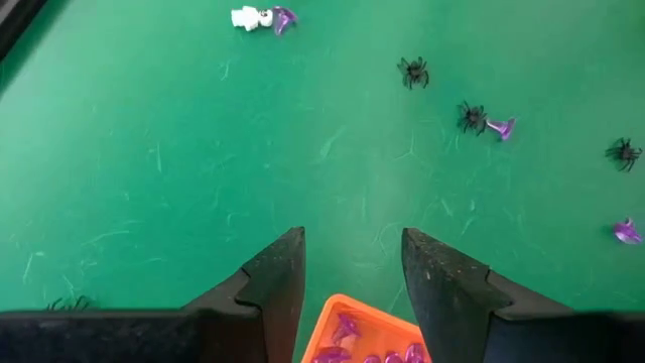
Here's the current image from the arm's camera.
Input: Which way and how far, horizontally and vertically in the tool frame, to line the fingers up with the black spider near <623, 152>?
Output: You'd move 27.6cm right and 2.2cm down.
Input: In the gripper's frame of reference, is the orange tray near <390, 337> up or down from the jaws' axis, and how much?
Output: It's 14.3cm down in the gripper's frame.
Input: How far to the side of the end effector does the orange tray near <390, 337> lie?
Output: Close to 4.0cm right.
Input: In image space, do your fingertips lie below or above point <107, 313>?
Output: In the frame, the fingertips are above point <107, 313>.
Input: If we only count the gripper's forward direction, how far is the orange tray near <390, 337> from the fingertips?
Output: 10.1cm ahead.
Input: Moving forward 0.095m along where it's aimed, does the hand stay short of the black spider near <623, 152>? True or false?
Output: True.
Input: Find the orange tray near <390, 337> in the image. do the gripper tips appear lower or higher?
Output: The gripper tips are higher in the image.
